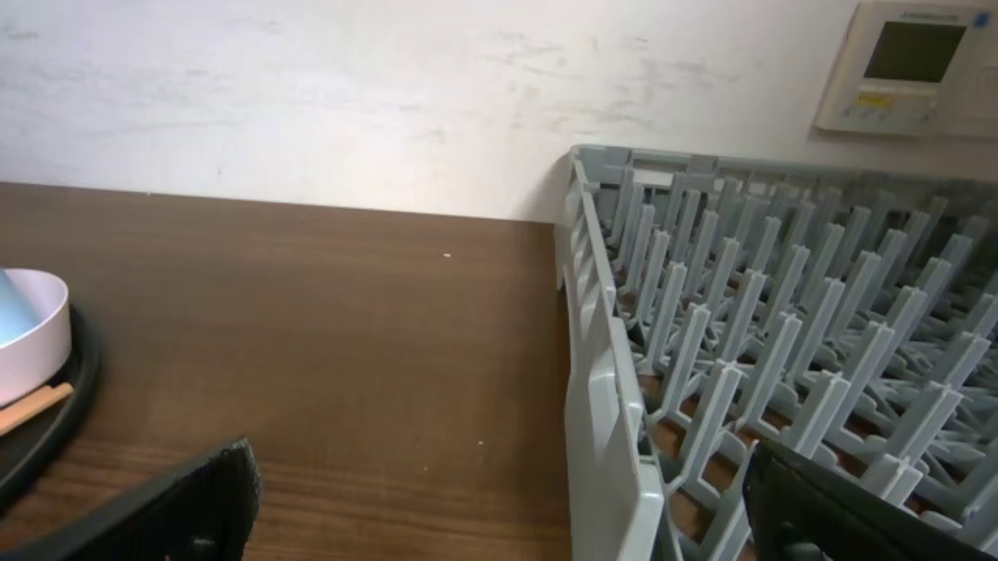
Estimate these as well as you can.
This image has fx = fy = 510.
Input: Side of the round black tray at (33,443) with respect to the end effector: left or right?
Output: Left
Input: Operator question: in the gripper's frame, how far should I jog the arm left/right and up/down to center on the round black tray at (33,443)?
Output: Left 269 millimeters, down 137 millimeters
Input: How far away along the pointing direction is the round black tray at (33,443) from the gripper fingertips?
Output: Around 151 millimeters
